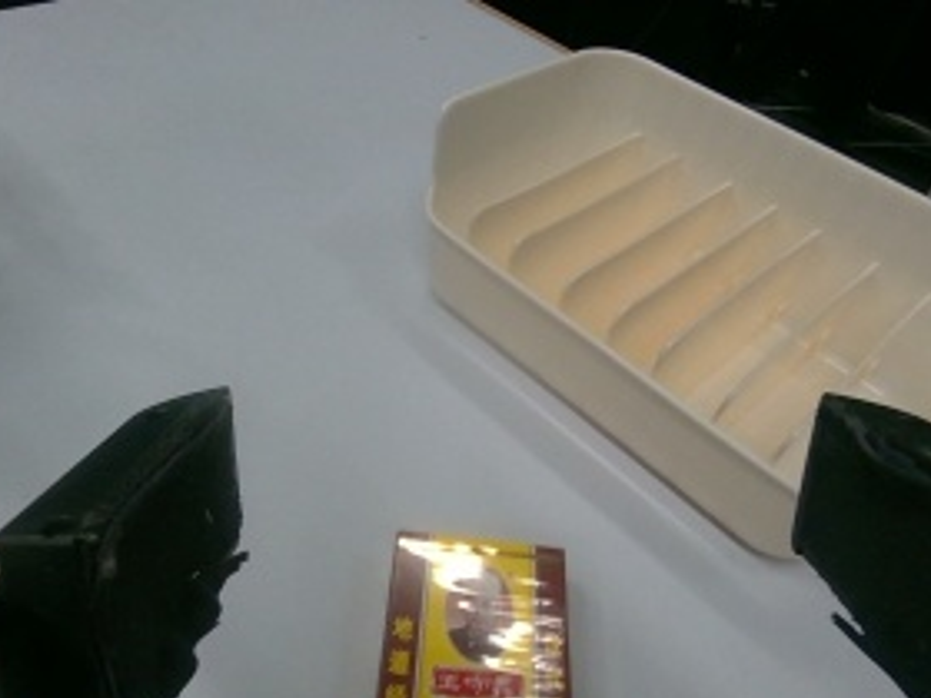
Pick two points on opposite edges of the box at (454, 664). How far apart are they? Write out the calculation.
Actual size ≈ 5.7 cm
Edges: (380, 664), (566, 664)
Apparent size = 566 - 380 = 186 px
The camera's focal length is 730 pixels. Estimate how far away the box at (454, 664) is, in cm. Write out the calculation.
Distance = focal length × actual size / apparent size = 730 × 5.7 / 186 = 22.4 cm
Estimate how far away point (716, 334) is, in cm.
30.5
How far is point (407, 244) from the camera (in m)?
0.391
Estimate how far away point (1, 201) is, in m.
0.381
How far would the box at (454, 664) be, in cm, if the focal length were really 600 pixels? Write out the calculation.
Distance = focal length × actual size / apparent size = 600 × 5.7 / 186 = 18.4 cm
